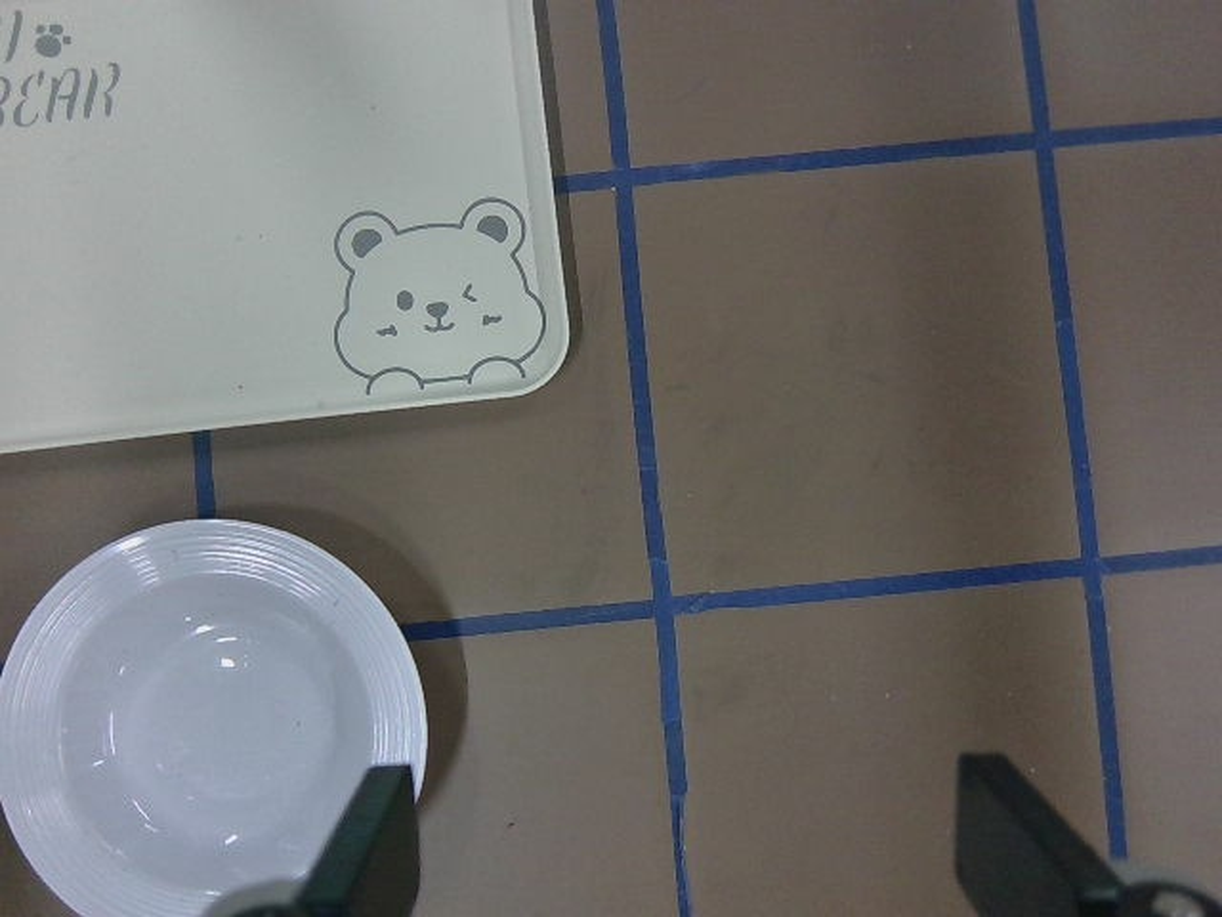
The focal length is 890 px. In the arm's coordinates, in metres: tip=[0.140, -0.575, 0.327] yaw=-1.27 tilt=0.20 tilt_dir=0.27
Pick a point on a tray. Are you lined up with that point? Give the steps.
Tray: pixel (277, 211)
Spot straight below the gripper: (637, 620)
Gap right in the picture ≈ -0.193 m
Gap up in the picture ≈ 0.227 m
Picture right, in the arm's axes = (cos(yaw), sin(yaw)) = (cos(-1.27), sin(-1.27)) = (0.296, -0.955)
Picture up, in the arm's axes = (-sin(yaw), cos(yaw)) = (0.955, 0.296)
Move = gap right × picture right + gap up × picture up = -0.193 × (0.296, -0.955) + 0.227 × (0.955, 0.296) = (0.160, 0.252) m
New position = tip + move = (0.140, -0.575) + (0.160, 0.252) = (0.300, -0.323) m
Distance to move = √(0.160² + 0.252²) = 0.299 m
Lined up (within 0.02 m)? 0.299 ≥ 0.02, so no
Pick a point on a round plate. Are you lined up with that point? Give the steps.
Round plate: pixel (205, 686)
Spot straight below the gripper: (637, 620)
Gap right in the picture ≈ -0.235 m
Gap up in the picture ≈ -0.032 m
Picture right, in the arm's axes = (cos(yaw), sin(yaw)) = (cos(-1.27), sin(-1.27)) = (0.296, -0.955)
Picture up, in the arm's axes = (-sin(yaw), cos(yaw)) = (0.955, 0.296)
Move = gap right × picture right + gap up × picture up = -0.235 × (0.296, -0.955) + (-0.032) × (0.955, 0.296) = (-0.100, 0.215) m
New position = tip + move = (0.140, -0.575) + (-0.100, 0.215) = (0.040, -0.360) m
Distance to move = √((-0.100)² + 0.215²) = 0.237 m
Lined up (within 0.02 m)? 0.237 ≥ 0.02, so no
